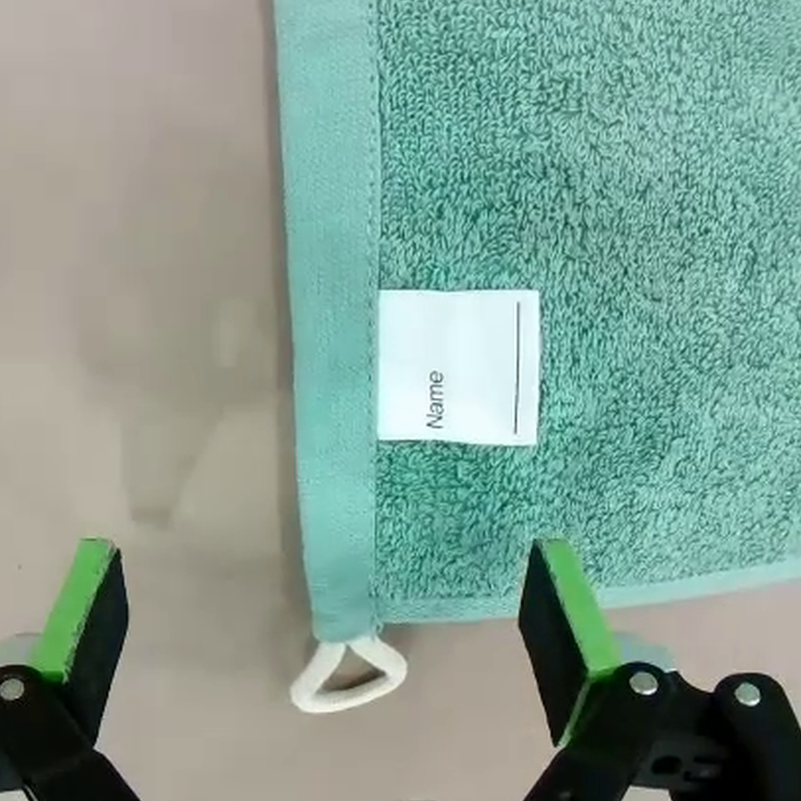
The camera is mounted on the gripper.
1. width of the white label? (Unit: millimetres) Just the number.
33
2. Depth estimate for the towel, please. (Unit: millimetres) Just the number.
122
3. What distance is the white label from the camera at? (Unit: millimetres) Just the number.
140
